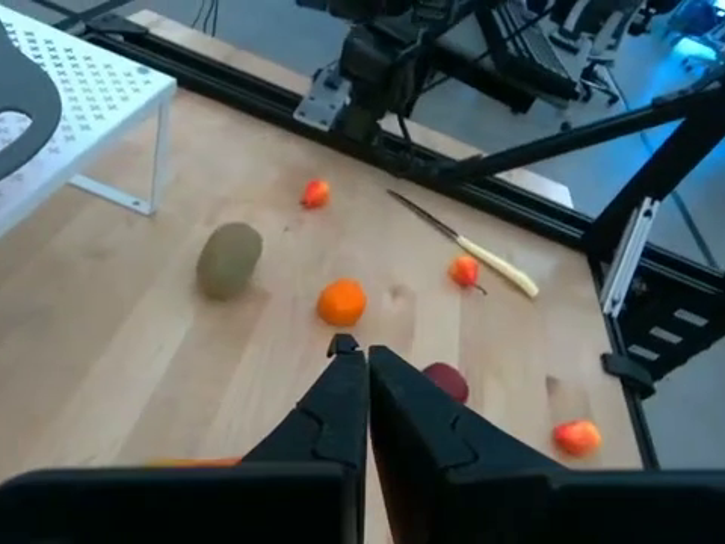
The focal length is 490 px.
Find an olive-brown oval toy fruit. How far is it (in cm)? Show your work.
Position in the image: (234, 242)
Edges: (212, 298), (242, 224)
Size in pixels = sqrt((242 - 212)^2 + (298 - 224)^2) = 80 px
Physical size ≈ 6.9 cm
Depth = focal length * physical size / size in pixels = 490 * 6.9 / 80 = 42.3 cm
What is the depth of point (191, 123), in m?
0.595
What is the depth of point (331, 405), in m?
0.075
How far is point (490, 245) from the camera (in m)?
0.613
